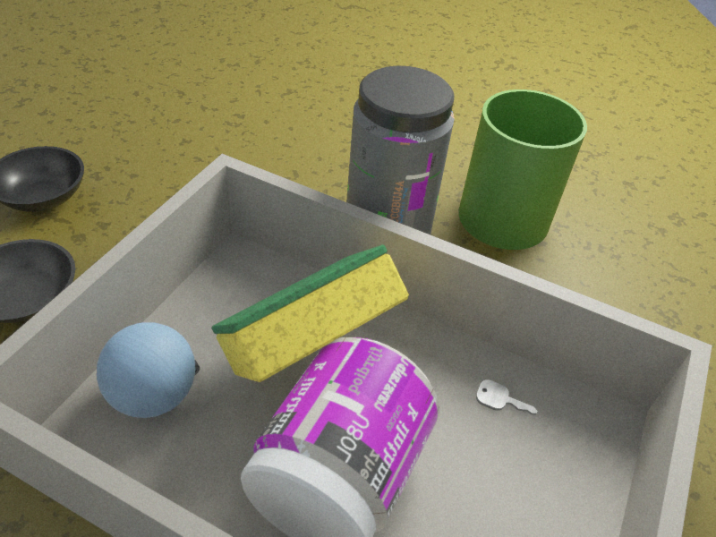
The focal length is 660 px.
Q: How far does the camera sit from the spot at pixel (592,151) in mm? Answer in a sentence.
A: In camera coordinates, the spot at pixel (592,151) has a depth of 696 millimetres.
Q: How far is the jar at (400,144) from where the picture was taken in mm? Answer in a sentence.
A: In this image, the depth of the jar at (400,144) is roughly 456 millimetres.
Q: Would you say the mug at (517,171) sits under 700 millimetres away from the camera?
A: Yes.
